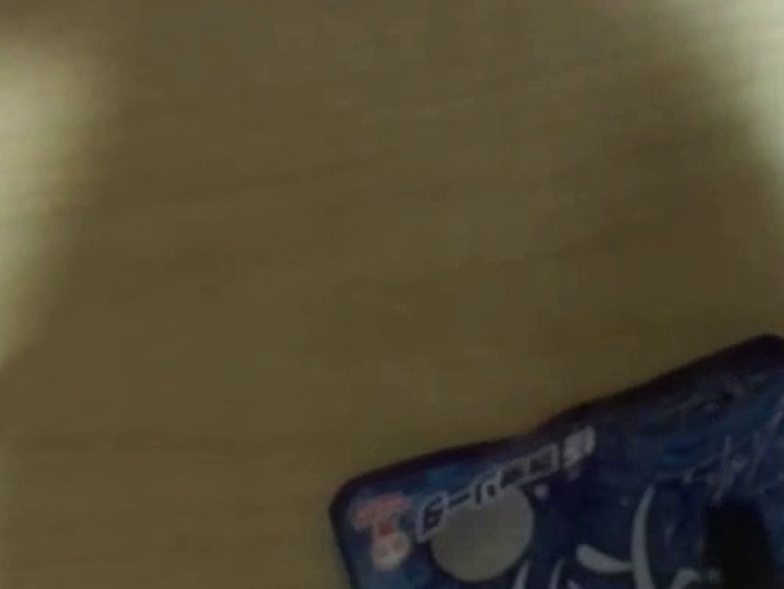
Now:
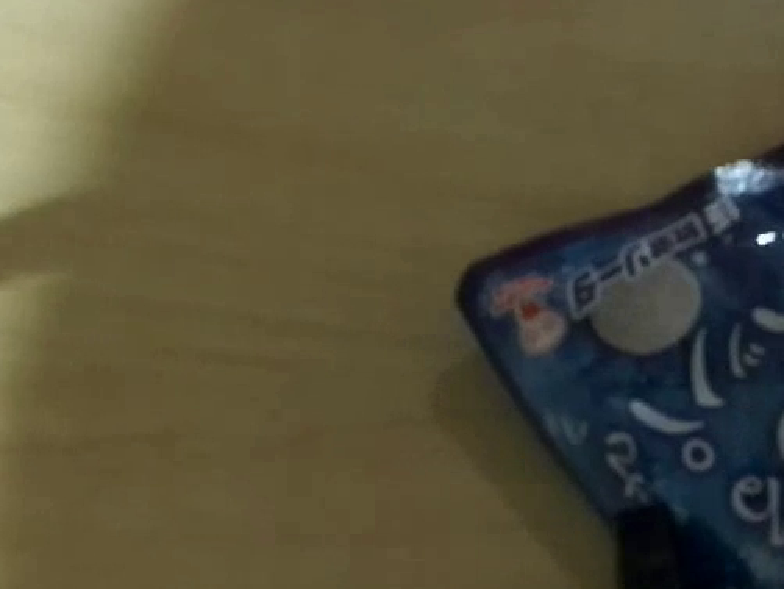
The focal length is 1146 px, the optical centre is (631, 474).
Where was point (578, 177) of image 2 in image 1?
[378, 403]
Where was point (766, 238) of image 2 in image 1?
moved
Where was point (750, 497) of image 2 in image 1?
out of view
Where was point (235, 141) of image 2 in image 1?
[69, 445]
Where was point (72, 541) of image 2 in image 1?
out of view
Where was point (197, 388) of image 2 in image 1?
out of view
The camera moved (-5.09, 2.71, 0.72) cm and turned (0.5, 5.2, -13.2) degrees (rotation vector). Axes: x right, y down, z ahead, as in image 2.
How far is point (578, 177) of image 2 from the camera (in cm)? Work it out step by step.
Match in image 1: (378, 403)
Lens distortion: small
Without the rotation = (378, 403) rotated by (-0.5, -5.2, 13.2) degrees = (290, 342)
Shift in x = 290 - 578 = -288 px
Pixels from centre = 290 - 631 = -341 px
Depth = (focal length * move right - pixels from centre * move ahead) / shift = (1146 * (-5.09) - (-341) * 0.72) / (-288) = (-5833.14 - (-245.52)) / (-288) = -5587.62 / (-288) = 19.4 cm
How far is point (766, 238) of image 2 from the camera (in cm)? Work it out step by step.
Match in image 1: it moved, so can't triangulate
Depth: about 16.7 cm
